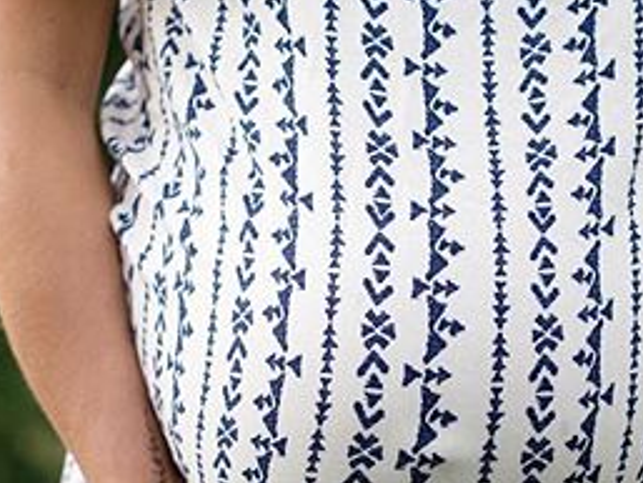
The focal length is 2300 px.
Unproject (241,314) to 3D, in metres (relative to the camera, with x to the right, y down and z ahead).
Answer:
(-0.05, 0.05, 1.50)

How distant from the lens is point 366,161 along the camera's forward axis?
1.47m

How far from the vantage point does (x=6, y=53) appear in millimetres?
1632

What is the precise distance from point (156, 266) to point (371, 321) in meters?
0.19

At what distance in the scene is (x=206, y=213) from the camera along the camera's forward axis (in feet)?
5.04

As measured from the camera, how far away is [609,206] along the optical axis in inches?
58.3

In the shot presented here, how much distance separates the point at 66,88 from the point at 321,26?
0.24 metres

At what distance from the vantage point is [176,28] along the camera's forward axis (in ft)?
5.21

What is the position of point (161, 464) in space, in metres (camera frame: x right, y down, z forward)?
(-0.11, 0.15, 1.60)

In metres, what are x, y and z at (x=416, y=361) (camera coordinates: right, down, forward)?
(0.06, 0.08, 1.45)

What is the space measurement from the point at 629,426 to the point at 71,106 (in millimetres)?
465

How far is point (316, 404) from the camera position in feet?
4.83

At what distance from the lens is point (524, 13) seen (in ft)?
4.89

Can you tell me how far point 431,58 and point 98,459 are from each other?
0.37 m

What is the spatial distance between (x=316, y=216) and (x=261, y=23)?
0.46ft

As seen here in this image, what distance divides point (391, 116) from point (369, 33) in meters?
0.06

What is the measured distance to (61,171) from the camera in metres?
1.63

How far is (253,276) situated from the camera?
149 cm
